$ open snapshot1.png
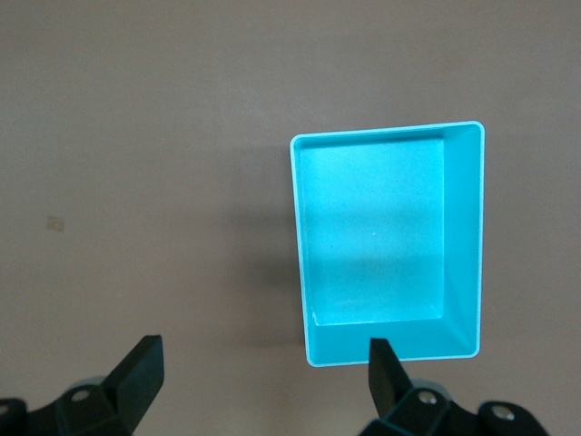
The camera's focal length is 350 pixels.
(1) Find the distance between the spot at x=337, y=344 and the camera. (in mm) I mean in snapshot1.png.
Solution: 535 millimeters, roughly.
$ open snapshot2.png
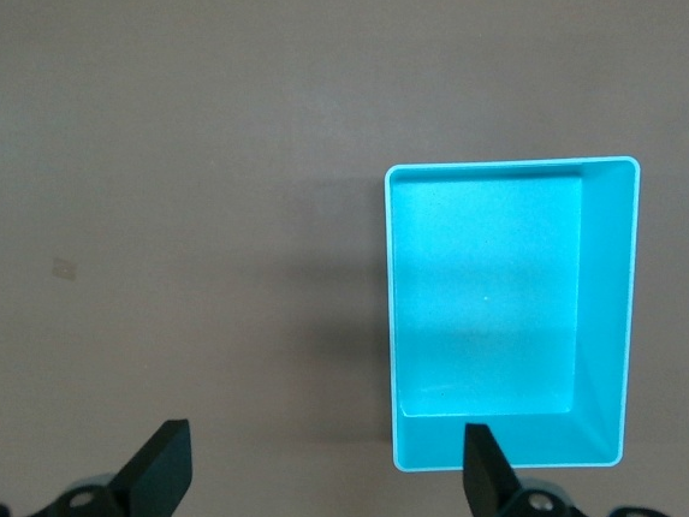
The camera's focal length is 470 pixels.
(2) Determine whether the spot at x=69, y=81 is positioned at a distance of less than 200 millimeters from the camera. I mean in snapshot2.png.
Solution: no
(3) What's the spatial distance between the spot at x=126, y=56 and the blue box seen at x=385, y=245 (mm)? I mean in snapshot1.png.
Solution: Around 490 millimeters, point to point.
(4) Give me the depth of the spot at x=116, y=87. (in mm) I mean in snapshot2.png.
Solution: It's roughly 549 millimeters from the lens.
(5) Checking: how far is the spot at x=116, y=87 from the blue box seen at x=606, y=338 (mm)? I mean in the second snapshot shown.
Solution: Around 618 millimeters, point to point.
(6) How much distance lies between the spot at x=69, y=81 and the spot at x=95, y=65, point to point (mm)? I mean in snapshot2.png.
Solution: Roughly 37 millimeters.
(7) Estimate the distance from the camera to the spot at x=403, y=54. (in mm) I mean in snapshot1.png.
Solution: I'd estimate 512 millimeters.
